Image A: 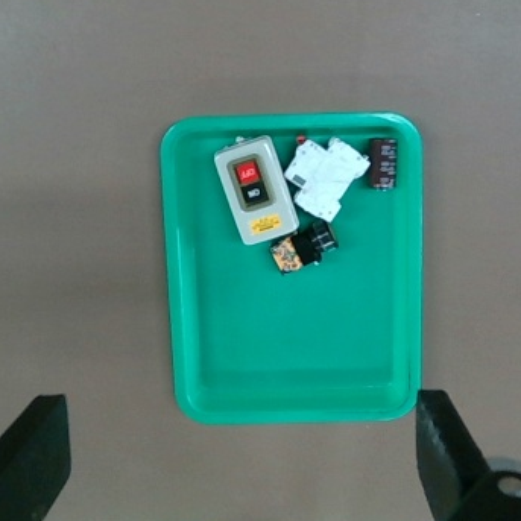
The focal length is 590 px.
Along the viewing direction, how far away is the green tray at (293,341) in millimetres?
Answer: 652
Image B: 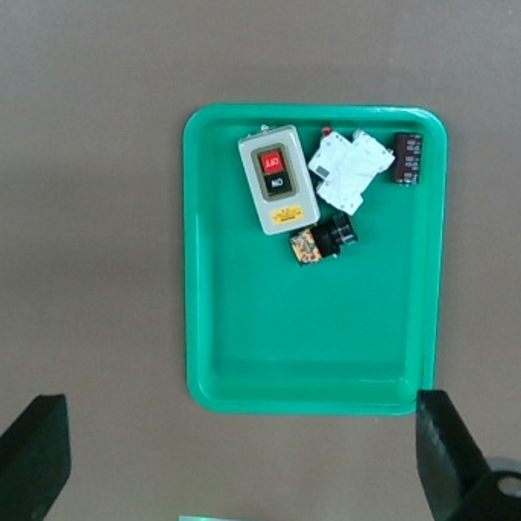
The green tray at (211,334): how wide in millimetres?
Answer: 270
